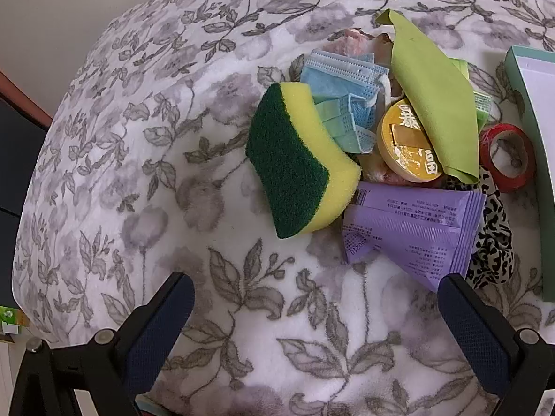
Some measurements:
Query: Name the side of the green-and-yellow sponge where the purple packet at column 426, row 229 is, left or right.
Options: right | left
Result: right
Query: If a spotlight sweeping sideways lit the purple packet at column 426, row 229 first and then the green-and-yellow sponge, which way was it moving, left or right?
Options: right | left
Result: left
